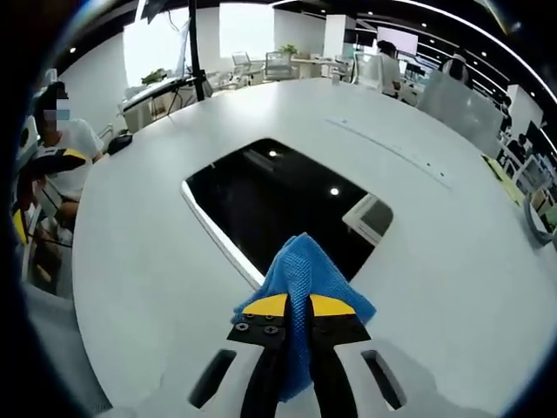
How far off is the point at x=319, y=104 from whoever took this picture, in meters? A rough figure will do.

0.45 m.

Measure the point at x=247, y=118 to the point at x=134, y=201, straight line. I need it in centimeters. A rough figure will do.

30 cm.

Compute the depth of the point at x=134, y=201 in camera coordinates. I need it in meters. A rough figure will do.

0.21 m.

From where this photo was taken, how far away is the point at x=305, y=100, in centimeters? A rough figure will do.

48 cm.

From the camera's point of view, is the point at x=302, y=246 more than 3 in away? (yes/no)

Yes.

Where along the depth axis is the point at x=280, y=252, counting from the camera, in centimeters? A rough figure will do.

13 cm.

